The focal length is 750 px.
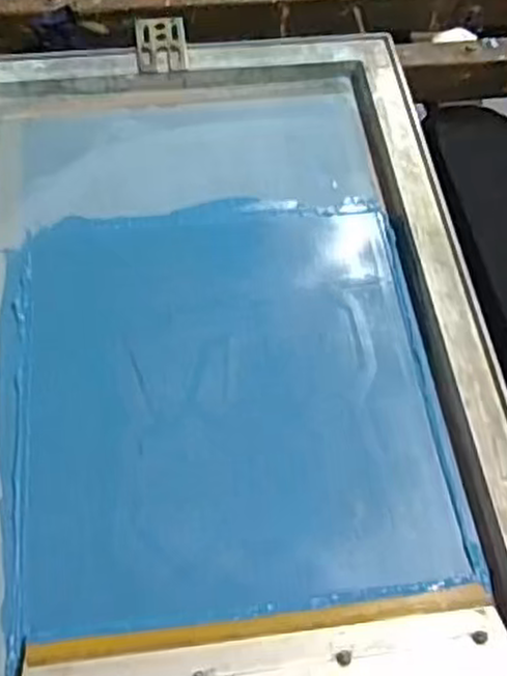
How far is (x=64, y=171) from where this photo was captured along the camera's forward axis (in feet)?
2.47

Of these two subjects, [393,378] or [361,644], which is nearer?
[361,644]

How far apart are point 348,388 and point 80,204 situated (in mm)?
319

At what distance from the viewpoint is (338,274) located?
2.271 feet

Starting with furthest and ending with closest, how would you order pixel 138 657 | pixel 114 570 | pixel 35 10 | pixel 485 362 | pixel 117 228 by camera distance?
pixel 35 10
pixel 117 228
pixel 485 362
pixel 114 570
pixel 138 657

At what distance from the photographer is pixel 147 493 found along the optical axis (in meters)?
0.60

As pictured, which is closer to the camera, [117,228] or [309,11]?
[117,228]

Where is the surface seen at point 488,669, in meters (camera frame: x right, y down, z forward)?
(0.153, 0.216, 0.496)

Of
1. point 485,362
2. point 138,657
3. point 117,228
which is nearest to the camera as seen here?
point 138,657

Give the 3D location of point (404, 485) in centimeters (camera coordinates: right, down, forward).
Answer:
(12.2, 11.9, 61.0)

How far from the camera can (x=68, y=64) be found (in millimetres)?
789

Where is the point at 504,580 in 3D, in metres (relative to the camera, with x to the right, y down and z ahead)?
(0.187, 0.181, 0.568)

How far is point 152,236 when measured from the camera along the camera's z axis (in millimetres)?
707

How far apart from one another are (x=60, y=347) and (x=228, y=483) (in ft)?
0.62

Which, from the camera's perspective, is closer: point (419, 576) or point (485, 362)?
point (419, 576)

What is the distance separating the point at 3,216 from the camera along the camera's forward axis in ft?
2.35

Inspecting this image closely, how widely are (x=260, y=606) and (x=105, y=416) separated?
0.648 ft

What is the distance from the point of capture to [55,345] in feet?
2.14

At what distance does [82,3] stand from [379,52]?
0.38 metres

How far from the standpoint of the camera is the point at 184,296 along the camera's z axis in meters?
0.68

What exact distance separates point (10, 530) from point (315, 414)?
25.8 centimetres

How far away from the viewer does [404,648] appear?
51.7cm

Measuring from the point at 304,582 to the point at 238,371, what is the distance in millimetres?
179
